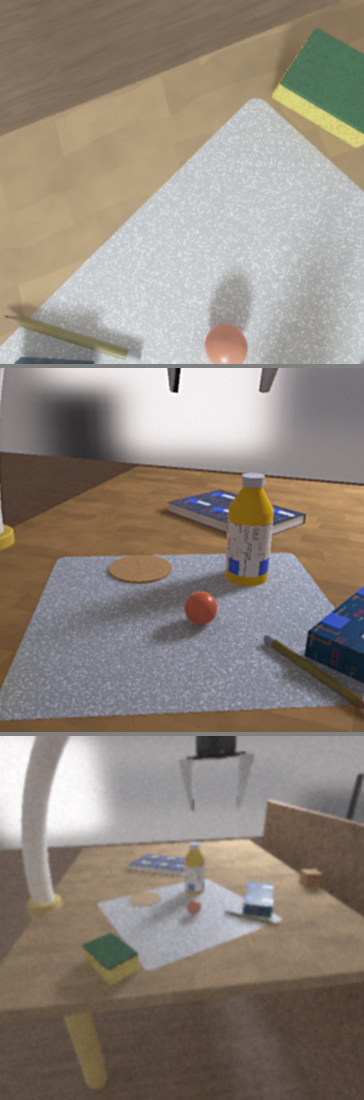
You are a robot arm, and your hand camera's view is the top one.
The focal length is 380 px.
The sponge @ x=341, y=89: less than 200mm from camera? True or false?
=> False.
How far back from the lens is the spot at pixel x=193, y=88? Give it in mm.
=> 411
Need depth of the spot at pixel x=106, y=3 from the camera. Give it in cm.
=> 134.7
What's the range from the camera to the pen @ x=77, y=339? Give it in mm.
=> 366
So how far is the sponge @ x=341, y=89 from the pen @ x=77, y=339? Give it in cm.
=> 34.8
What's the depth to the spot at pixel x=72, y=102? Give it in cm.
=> 129.8
